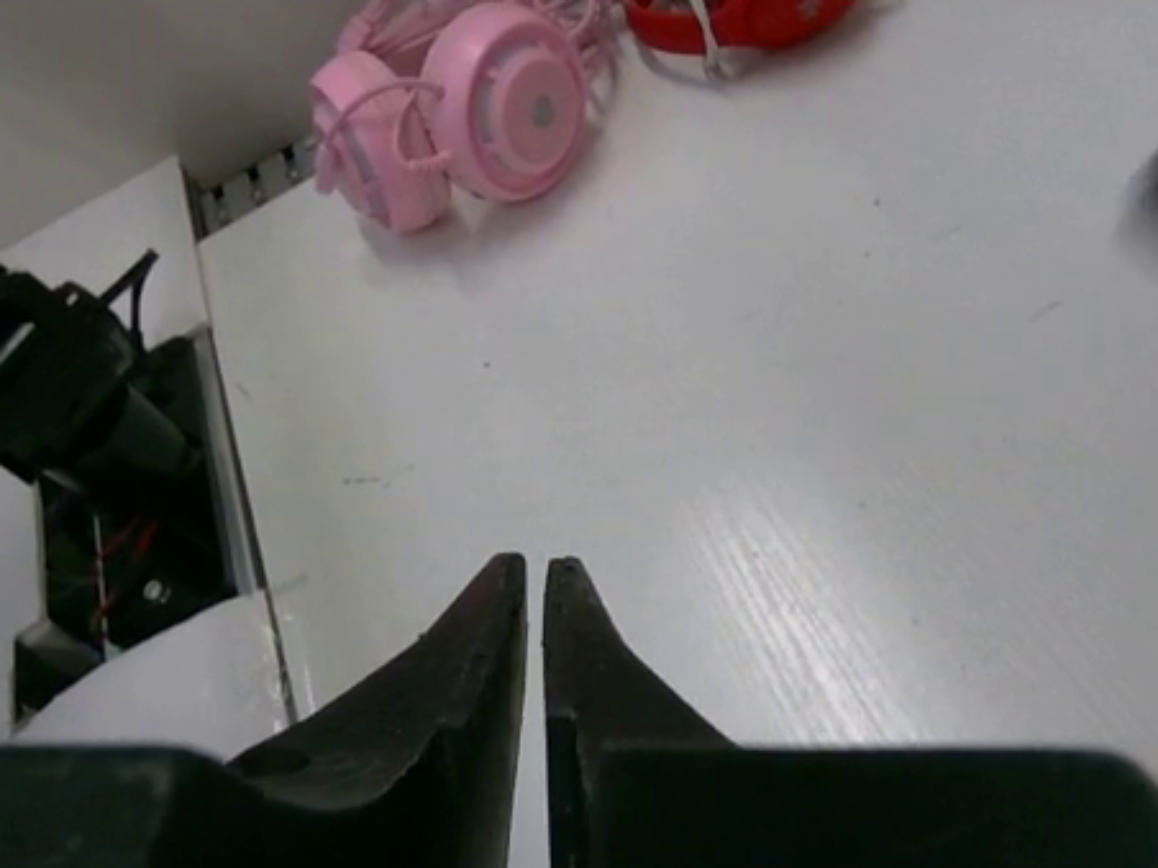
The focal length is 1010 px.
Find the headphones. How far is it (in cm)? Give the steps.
Position in the image: (452, 85)
Opposite edges: (314, 99), (592, 77)
Size in pixels = sqrt((592 - 314)^2 + (99 - 77)^2) = 279 px
Real size ≈ 15.3 cm
Depth = focal length * real size / size in pixels = 1010 * 15.3 / 279 = 55.4 cm
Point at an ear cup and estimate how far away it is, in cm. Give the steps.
Position in the image: (508, 116)
Opposite edges: (505, 3), (505, 200)
Size in pixels = 200 - 3 = 197 px
Real size ≈ 10.1 cm
Depth = focal length * real size / size in pixels = 1010 * 10.1 / 197 = 51.8 cm
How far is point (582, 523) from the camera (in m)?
0.458
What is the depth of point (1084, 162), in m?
0.472
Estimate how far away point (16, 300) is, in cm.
43.4
